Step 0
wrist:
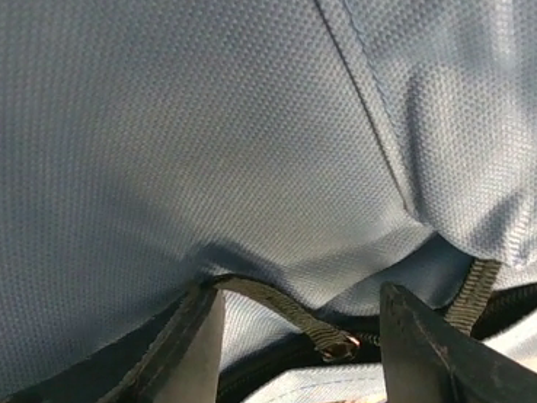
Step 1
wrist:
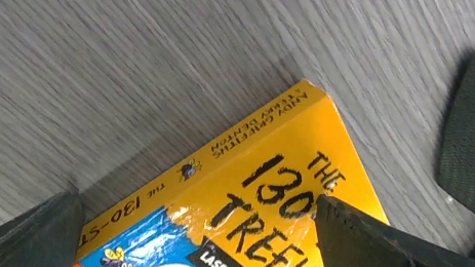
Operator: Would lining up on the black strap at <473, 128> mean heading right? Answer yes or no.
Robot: yes
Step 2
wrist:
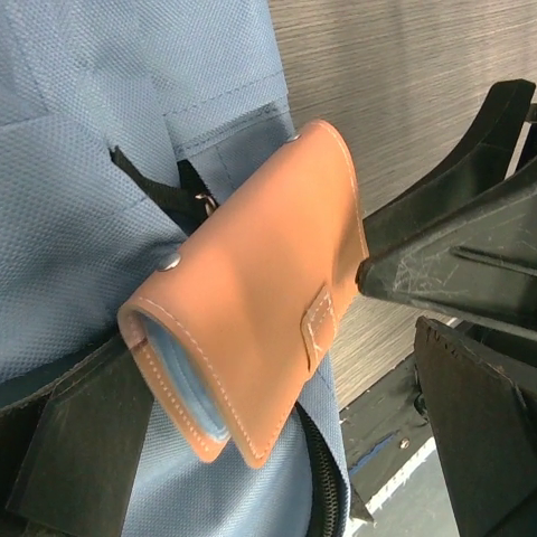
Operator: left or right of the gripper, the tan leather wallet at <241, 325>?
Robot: Left, as far as I can tell.
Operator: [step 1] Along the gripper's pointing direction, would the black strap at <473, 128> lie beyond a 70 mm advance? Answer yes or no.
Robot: no
